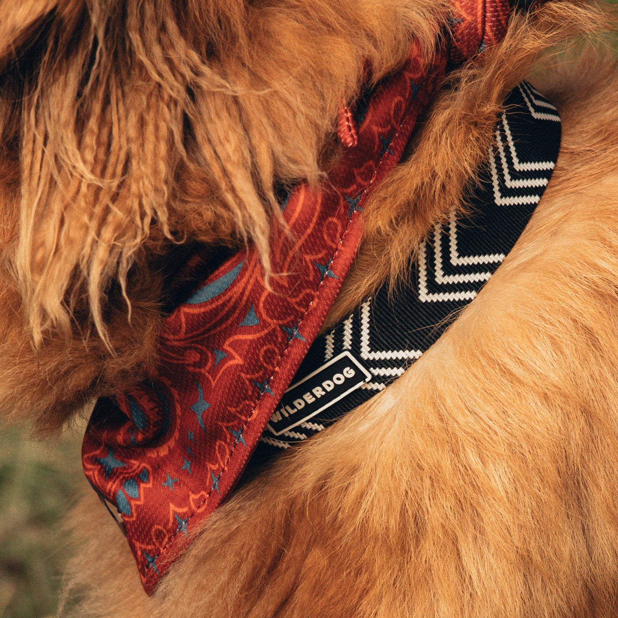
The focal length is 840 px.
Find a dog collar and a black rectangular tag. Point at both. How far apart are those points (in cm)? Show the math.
Dog collar: pixel (427, 286), depth ~ 25.3 cm
Black rectangular tag: pixel (318, 392), depth ~ 25.9 cm
Gap in the image plane ~ 4.6 cm
Depth gap = 25.9 - 25.3 = 0.6 cm
Distance = sqrt(gap in the image plane**2 + depth gap**2) = sqrt(4.6**2 + 0.6**2) = 4.6 cm
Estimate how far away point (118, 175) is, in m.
0.231
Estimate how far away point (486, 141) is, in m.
0.250
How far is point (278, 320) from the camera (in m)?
0.248
